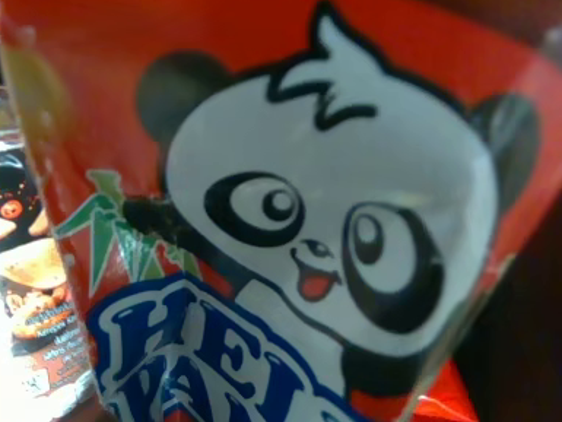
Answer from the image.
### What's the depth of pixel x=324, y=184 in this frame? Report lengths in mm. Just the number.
61

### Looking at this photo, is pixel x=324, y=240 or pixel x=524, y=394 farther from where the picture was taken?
pixel x=524, y=394

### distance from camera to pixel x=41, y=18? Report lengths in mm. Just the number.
82

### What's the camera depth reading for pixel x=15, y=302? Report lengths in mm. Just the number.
107

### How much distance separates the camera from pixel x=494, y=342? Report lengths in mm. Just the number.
126

